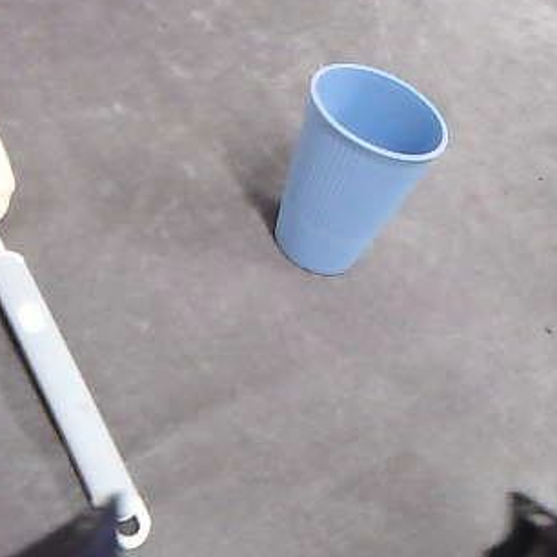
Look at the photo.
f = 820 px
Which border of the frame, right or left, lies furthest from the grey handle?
right
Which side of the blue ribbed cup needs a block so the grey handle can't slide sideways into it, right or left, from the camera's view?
left
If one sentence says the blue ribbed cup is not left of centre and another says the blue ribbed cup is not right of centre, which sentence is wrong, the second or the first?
the second
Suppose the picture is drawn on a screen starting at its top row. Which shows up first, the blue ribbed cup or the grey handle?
the blue ribbed cup
